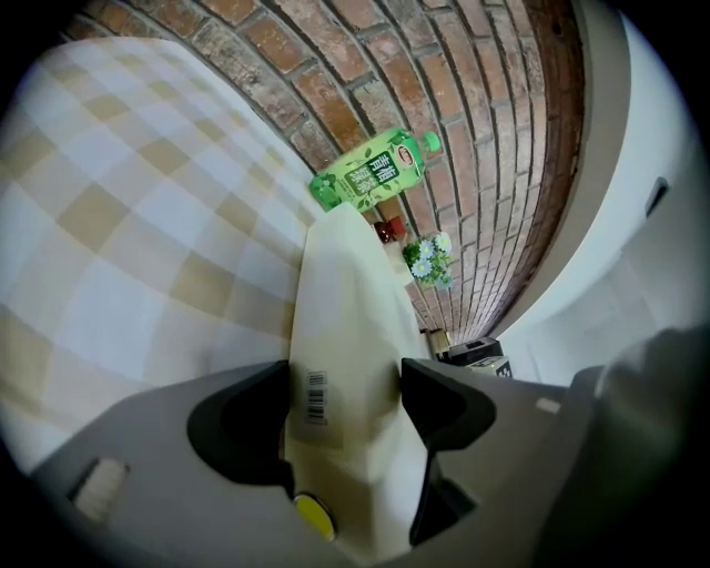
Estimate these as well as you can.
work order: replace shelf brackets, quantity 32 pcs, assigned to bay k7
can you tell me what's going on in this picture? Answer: a gripper is holding a pale cream object with a barcode over a checked cloth, with a green bottle, some small flowers and a brick wall nearby.
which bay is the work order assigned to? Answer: bay k7
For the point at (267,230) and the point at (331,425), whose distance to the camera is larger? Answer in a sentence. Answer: The point at (267,230) is further.
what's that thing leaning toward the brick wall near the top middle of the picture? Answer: it's a green plastic bottle with a green cap and a printed label.
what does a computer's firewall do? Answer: filters network traffic to block unwanted connections
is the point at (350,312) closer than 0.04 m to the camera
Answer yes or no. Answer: no
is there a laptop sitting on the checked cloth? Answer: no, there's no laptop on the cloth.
